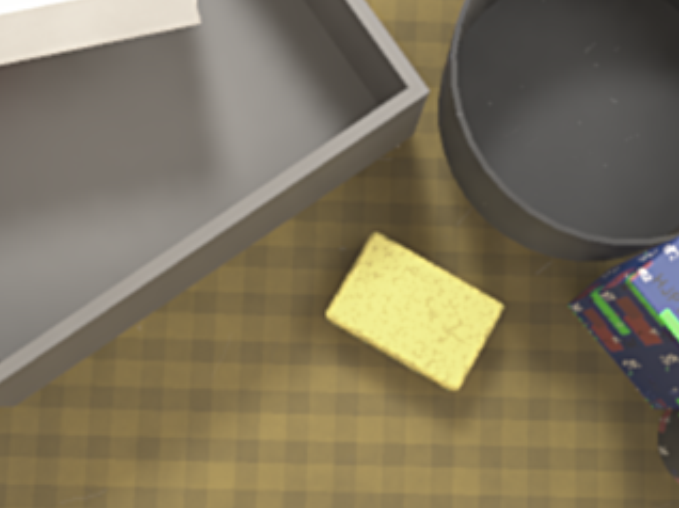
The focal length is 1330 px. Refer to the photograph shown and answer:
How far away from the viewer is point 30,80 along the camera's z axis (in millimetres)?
847

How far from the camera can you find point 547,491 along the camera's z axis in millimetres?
827

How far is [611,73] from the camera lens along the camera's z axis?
0.853m

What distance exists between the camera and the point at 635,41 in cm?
85.6

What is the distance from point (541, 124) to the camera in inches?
33.40

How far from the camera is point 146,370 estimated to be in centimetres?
83.1

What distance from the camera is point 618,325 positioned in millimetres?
760

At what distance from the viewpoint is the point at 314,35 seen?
85.4 cm
